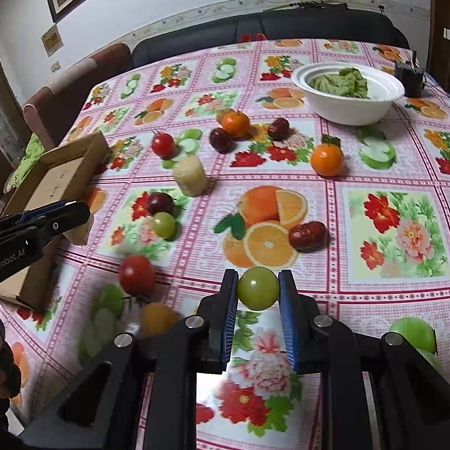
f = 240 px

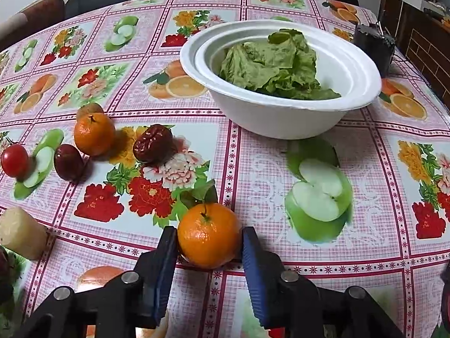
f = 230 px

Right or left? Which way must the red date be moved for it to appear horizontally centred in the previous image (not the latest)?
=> Left.
